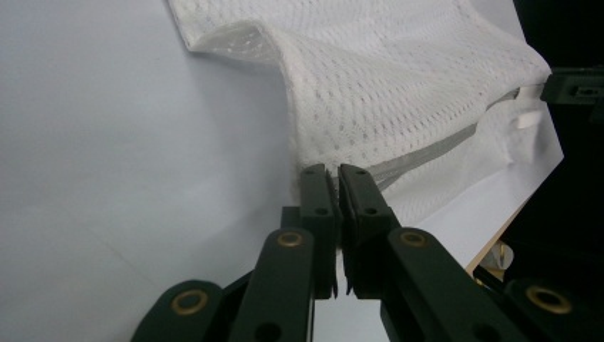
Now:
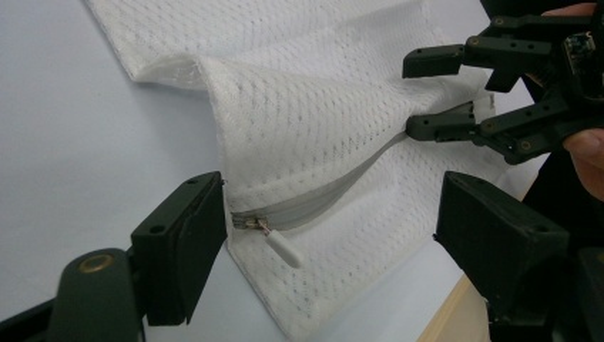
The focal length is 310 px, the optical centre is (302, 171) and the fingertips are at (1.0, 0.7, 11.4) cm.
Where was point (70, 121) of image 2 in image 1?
[129, 83]
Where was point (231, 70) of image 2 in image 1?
[297, 42]
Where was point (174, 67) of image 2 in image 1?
[231, 36]
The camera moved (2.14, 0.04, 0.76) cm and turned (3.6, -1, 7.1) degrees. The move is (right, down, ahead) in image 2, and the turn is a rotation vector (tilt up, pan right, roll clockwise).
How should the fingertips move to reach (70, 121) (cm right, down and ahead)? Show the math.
In image 1: (129, 83)
Lens distortion: small
Without the rotation = (129, 83) rotated by (-3.6, 1, -7.1) degrees = (130, 125)
Parallax in x = 130 − 70 = 60 px
Pixels from centre = 130 − 302 = -172 px
Depth = (focal length × move right − pixels from centre × move ahead) / parallax = (310 × 2.14 − (-172) × 0.76) / 60 = (663.4 − (-130.72)) / 60 = 794.12 / 60 = 13.2 cm
Right of the camera = (x − centre x) × depth / focal length = (70 − 302) × 13.2 / 310 = -9.9 cm
Down from the camera = (y − centre y) × depth / focal length = (121 − 171) × 13.2 / 310 = -2.1 cm
From the fingertips = (right, down, depth) − fingertips = (-9.9, -2.1, 13.2) − (1.0, 0.7, 11.4) = (-10.9, -2.8, 1.8) cm
Is that point where the fingertips would close? no
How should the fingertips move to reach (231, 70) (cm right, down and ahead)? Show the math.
In image 1: (297, 42)
Lens distortion: small
Without the rotation = (297, 42) rotated by (-3.6, 1, -7.1) degrees = (288, 66)
Parallax in x = 288 − 231 = 57 px
Pixels from centre = 288 − 302 = -14 px
Depth = (focal length × move right − pixels from centre × move ahead) / parallax = (310 × 2.14 − (-14) × 0.76) / 57 = (663.4 − (-10.64)) / 57 = 674.04 / 57 = 11.8 cm
Right of the camera = (x − centre x) × depth / focal length = (231 − 302) × 11.8 / 310 = -2.7 cm
Down from the camera = (y − centre y) × depth / focal length = (70 − 171) × 11.8 / 310 = -3.8 cm
From the fingertips = (right, down, depth) − fingertips = (-2.7, -3.8, 11.8) − (1.0, 0.7, 11.4) = (-3.7, -4.5, 0.4) cm
Is that point where the fingertips would close? no
